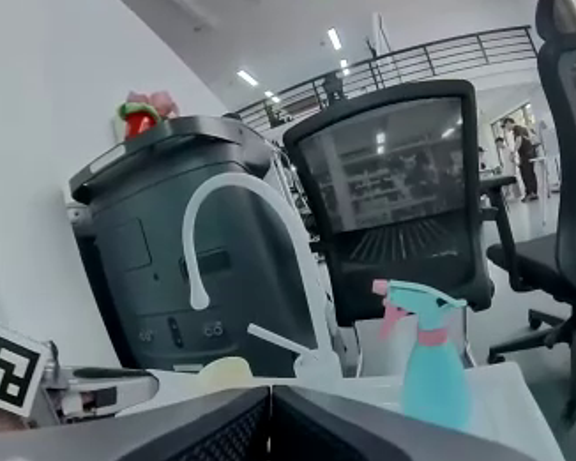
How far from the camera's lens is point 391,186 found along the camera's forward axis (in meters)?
0.700

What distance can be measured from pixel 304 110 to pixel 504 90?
4.061 m

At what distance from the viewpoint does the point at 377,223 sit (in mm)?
751

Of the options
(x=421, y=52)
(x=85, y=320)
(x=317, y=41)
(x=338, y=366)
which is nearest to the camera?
(x=338, y=366)

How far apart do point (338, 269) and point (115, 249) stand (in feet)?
2.130

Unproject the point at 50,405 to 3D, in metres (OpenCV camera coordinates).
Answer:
(-0.214, 0.154, 0.160)

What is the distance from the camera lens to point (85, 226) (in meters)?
0.805

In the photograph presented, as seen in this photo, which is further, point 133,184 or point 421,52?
point 421,52

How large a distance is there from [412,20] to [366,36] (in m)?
1.017

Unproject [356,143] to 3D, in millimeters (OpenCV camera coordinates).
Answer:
(174, -223, 670)

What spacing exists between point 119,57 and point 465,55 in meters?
5.823

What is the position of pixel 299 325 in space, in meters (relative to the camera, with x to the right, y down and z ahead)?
(0.029, 0.232, 0.624)

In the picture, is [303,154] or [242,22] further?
[242,22]

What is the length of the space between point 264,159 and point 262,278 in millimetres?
328

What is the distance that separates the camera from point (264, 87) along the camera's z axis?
19.427ft

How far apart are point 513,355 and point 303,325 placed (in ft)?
3.438

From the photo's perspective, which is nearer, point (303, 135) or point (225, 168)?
point (225, 168)

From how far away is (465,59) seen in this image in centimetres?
430.6

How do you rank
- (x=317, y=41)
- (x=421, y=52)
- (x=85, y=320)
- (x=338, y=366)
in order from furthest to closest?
1. (x=317, y=41)
2. (x=421, y=52)
3. (x=85, y=320)
4. (x=338, y=366)

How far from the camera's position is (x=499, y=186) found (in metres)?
0.766

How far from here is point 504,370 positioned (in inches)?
12.30

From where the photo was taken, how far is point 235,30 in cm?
525.9

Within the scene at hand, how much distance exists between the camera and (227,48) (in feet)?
18.098
